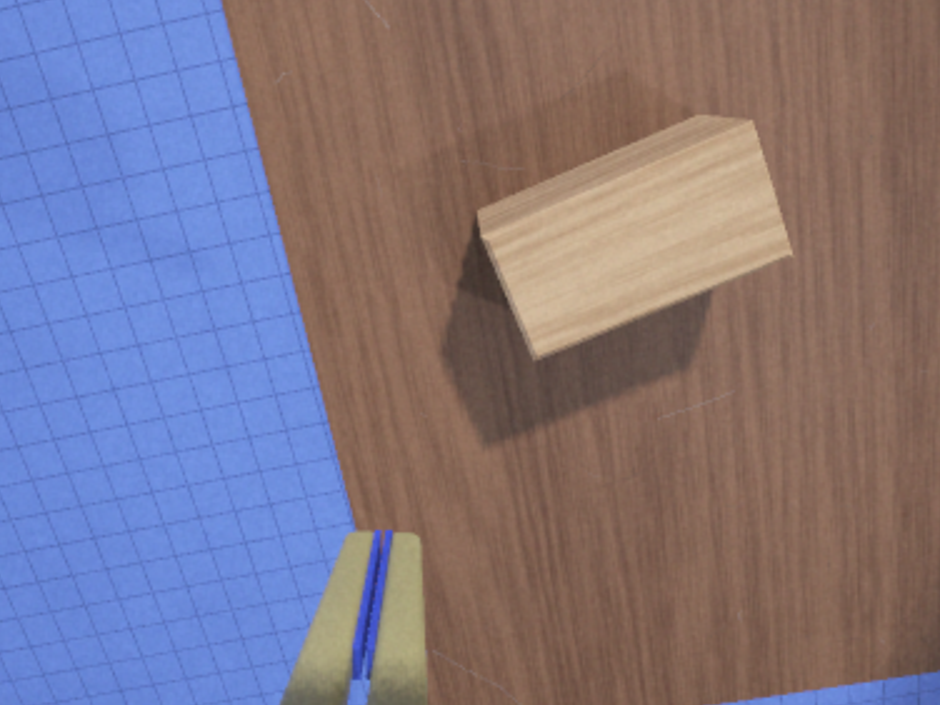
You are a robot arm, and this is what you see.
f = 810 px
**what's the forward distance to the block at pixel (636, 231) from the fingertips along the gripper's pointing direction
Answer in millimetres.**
67 millimetres

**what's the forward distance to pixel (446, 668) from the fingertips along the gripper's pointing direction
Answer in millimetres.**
116 millimetres

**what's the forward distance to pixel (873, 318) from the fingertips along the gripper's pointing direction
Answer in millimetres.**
113 millimetres

